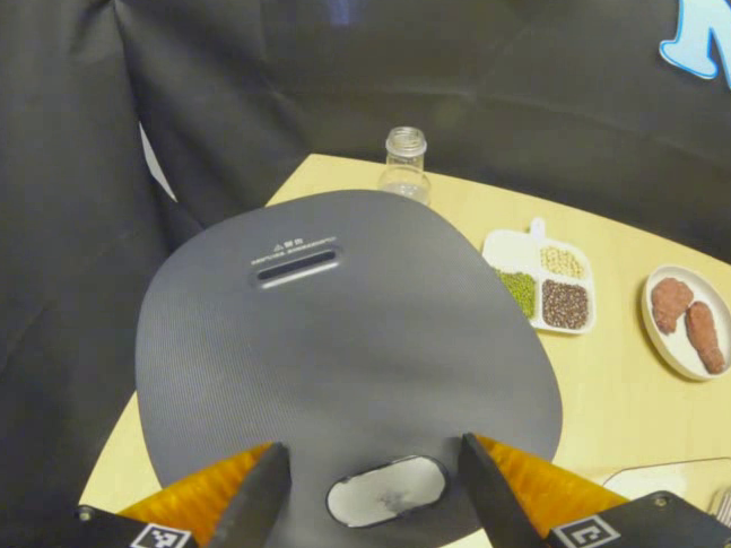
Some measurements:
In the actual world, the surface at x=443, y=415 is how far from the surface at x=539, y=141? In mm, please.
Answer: 581
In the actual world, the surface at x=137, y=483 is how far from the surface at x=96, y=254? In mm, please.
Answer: 590
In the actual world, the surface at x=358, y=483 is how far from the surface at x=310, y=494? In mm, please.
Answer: 24
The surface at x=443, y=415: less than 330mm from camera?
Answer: Yes
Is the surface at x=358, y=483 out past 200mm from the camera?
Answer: No
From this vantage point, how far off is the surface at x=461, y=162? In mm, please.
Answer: 635
